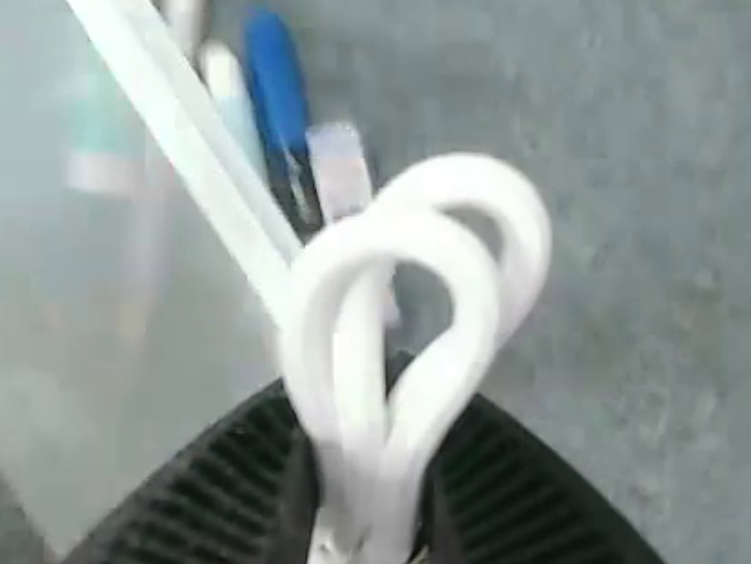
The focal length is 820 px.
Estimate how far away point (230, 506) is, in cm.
9.7
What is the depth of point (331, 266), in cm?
10.4
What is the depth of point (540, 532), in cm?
9.7
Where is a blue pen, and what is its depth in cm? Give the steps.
Pixel: (268, 46)
Opposite edges: (259, 127), (307, 117)
Apparent span = sqrt((307 - 259)^2 + (127 - 117)^2) = 49 px
Actual span ≈ 1.5 cm
Depth = focal length * actual span / apparent span = 820 * 1.5 / 49 = 25.1 cm
